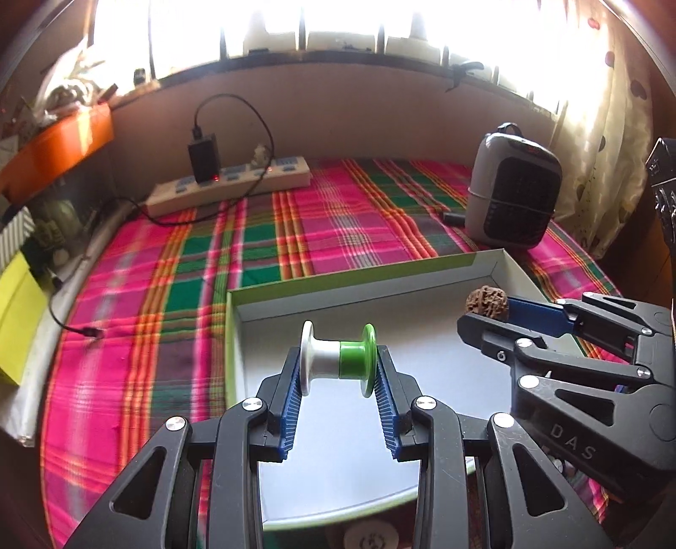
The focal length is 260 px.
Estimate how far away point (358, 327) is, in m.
0.19
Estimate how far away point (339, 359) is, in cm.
10.3
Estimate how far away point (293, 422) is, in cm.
8.0
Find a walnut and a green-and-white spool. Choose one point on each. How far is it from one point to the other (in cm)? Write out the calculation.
Walnut: at (489, 302), depth ≈ 13.2 cm
Green-and-white spool: at (322, 359), depth ≈ 10.0 cm
Offset across the image ≈ 9.5 cm
Depth offset = 13.2 - 10.0 = 3.2 cm
Distance = √(offset across the image² + depth offset²) = √(9.5² + 3.2²) = 10.0 cm
